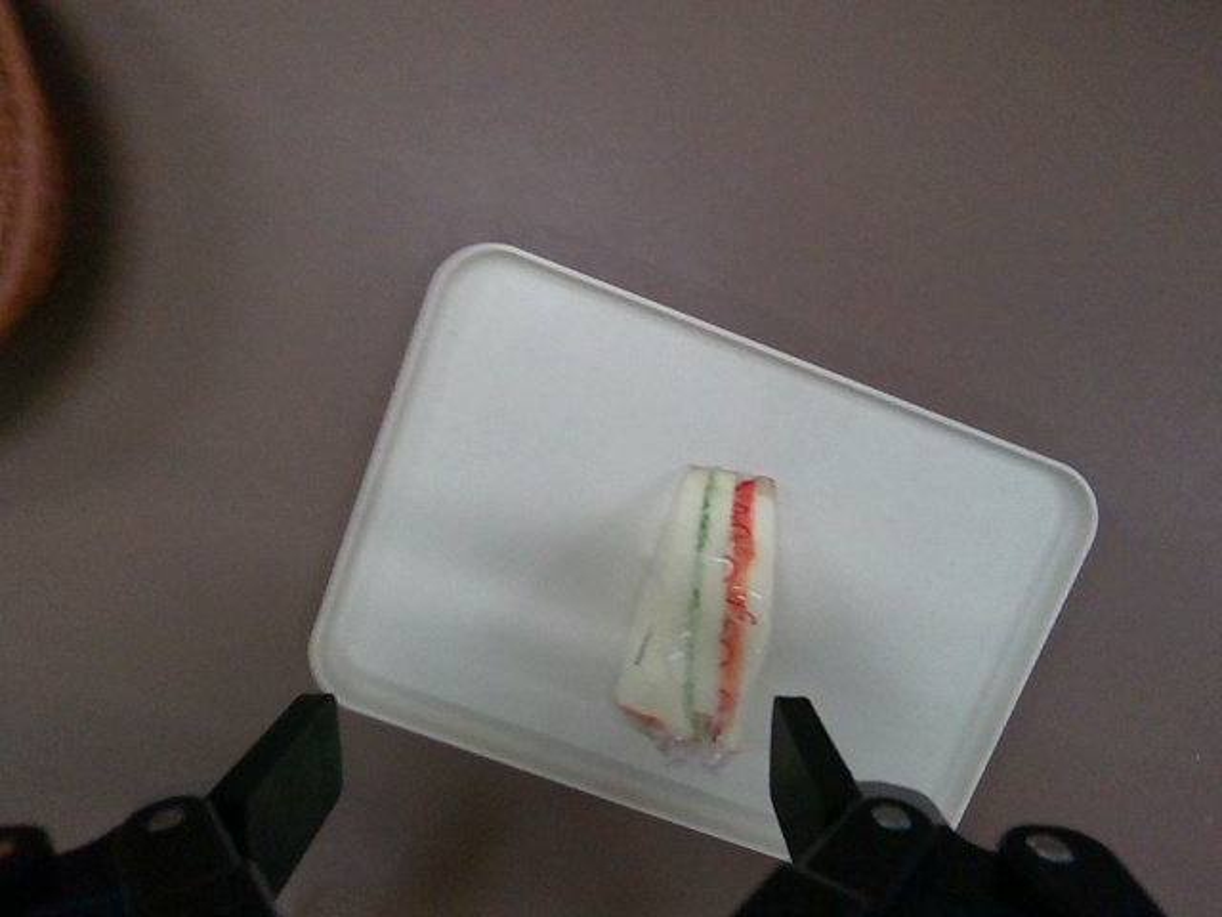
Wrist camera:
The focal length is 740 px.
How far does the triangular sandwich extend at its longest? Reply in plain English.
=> The estimate for the length of the triangular sandwich is 15.0 centimetres.
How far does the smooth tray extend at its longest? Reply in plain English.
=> In real life, the smooth tray is about 37.9 centimetres long.
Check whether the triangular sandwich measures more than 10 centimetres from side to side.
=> No.
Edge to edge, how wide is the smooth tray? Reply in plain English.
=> For the smooth tray, the width is 26.6 centimetres.
